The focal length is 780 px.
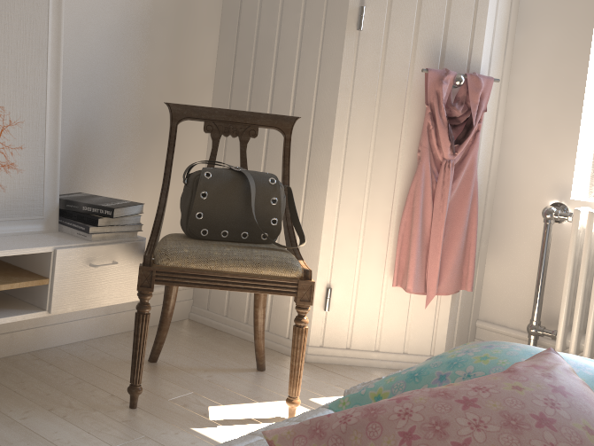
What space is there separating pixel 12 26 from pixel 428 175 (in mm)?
1511

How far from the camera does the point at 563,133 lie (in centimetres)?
301

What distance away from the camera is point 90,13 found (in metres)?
2.59

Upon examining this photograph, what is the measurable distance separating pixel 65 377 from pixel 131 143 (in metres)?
0.88

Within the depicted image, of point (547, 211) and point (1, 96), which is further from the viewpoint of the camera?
point (547, 211)

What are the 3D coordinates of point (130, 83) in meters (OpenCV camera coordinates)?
(-0.61, -0.51, 2.80)

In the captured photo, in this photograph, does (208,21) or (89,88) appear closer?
(89,88)

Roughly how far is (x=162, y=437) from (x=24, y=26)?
4.18ft

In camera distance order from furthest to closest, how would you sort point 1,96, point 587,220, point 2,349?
1. point 587,220
2. point 2,349
3. point 1,96

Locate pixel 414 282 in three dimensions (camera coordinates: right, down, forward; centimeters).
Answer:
(42, 21, 287)

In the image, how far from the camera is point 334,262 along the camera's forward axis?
2.91 m

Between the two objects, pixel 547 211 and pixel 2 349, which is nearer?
pixel 2 349

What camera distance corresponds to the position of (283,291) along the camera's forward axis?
235 centimetres

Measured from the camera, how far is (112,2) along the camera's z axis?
2657 mm

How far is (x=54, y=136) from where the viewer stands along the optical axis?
242cm

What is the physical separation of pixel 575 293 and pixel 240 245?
4.28 feet

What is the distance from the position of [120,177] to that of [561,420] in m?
2.29

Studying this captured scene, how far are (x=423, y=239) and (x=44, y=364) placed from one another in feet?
4.55

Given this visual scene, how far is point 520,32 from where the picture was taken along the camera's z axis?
307 centimetres

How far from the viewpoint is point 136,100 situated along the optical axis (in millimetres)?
2836

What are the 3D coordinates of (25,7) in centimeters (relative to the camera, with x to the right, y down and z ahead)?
(-83, -66, 230)

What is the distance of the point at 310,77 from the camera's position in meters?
2.88

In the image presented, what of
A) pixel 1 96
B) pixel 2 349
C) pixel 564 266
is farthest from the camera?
pixel 564 266
